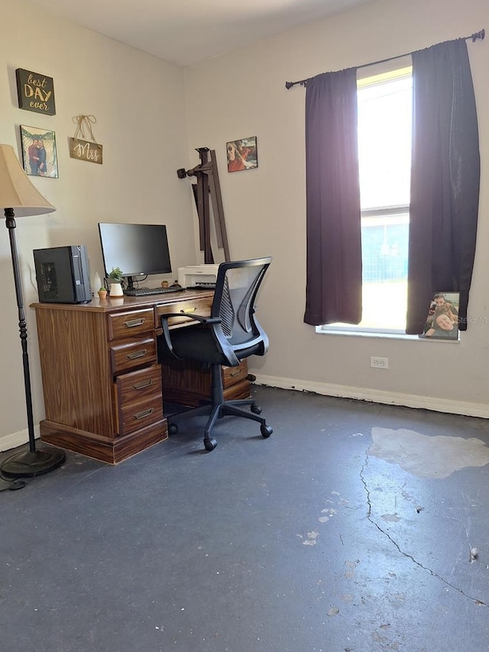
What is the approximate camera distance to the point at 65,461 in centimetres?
237

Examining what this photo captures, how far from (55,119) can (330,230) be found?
1.92 meters

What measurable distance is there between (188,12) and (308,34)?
0.85 metres

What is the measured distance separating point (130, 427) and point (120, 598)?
41.1 inches

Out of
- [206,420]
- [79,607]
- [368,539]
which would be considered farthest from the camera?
[206,420]

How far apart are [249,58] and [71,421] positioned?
2895 millimetres

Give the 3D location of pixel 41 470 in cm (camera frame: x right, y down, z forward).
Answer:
(-103, 73, 222)

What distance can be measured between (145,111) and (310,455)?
2762 mm

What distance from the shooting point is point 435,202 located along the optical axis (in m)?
2.67

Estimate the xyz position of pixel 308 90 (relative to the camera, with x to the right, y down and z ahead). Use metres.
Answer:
(0.45, -1.65, 3.04)

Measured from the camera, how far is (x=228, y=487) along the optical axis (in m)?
2.04

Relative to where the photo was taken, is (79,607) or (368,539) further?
(368,539)

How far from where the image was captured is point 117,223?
2960 mm

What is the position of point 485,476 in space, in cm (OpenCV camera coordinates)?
(111, 69, 202)

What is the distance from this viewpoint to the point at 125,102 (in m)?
3.14

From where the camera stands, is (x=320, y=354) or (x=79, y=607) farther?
(x=320, y=354)

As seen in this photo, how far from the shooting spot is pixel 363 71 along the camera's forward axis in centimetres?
284

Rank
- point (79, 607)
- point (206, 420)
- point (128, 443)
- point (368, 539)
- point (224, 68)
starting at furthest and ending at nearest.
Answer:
point (224, 68), point (206, 420), point (128, 443), point (368, 539), point (79, 607)

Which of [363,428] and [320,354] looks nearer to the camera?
[363,428]

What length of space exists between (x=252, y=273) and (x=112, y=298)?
848mm

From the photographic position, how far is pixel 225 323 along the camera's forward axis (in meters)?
2.49

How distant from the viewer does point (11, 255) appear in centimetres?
235

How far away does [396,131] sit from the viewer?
289cm
